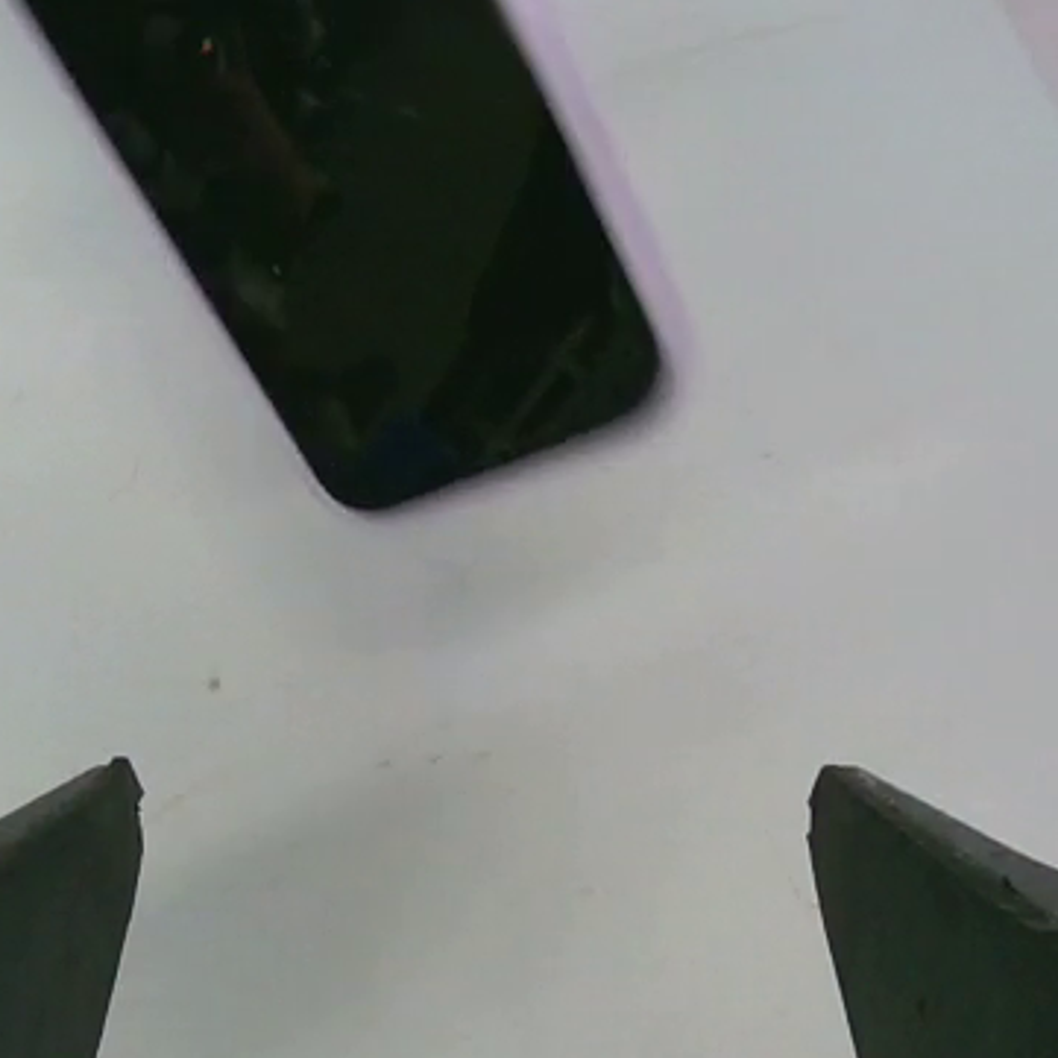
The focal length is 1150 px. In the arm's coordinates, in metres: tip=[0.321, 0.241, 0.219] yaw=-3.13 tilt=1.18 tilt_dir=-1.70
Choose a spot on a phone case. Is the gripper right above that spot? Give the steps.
Phone case: pixel (370, 230)
Going straight down, the gripper lands at: (261, 892)
Offset right in the picture ≈ -0.012 m (measured parallel to the ground, though from here the point appears right of the landing spot)
Offset up in the picture ≈ 0.091 m
Picture right, in the arm's axes = (cos(yaw), sin(yaw)) = (cos(-3.13), sin(-3.13)) = (-1.000, -0.012)
Picture up, in the arm's axes = (-sin(yaw), cos(yaw)) = (0.012, -1.000)
Move = offset right × picture right + offset up × picture up = -0.012 × (-1.000, -0.012) + 0.091 × (0.012, -1.000) = (0.013, -0.091) m
New position = tip + move = (0.321, 0.241) + (0.013, -0.091) = (0.334, 0.150) m
Distance to move = √(0.013² + (-0.091)²) = 0.092 m
Lined up (within 0.02 m)? 0.092 ≥ 0.02, so no
